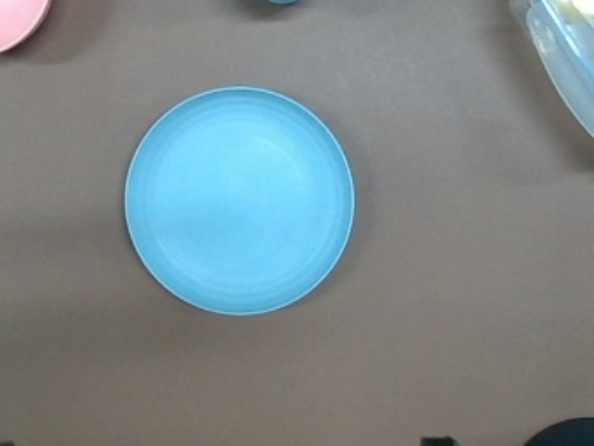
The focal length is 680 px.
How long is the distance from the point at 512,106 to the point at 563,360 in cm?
24.0

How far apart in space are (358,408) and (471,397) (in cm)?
10.5

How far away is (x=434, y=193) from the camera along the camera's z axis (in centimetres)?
61.9

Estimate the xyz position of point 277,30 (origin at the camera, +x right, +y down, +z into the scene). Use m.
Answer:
(-0.017, -0.169, 0.594)

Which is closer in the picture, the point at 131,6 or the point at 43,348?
the point at 131,6

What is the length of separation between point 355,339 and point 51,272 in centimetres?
28.5

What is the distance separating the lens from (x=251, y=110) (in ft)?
1.969

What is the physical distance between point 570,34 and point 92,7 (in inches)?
15.69

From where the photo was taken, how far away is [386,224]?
2.039 feet

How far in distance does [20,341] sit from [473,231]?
42.8 centimetres

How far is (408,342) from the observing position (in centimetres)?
63.8

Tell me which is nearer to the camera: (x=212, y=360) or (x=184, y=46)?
(x=184, y=46)

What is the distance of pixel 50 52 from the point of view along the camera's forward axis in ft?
1.931

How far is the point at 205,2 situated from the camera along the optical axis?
0.588 m

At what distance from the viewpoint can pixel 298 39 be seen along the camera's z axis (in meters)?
0.595

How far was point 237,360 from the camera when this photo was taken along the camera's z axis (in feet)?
2.081

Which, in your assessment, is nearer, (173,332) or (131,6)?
(131,6)

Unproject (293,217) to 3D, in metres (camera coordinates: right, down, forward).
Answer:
(-0.004, -0.005, 0.616)

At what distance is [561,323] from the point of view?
0.640m

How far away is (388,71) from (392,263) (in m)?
0.172

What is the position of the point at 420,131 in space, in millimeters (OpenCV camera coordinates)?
(109, -82, 611)
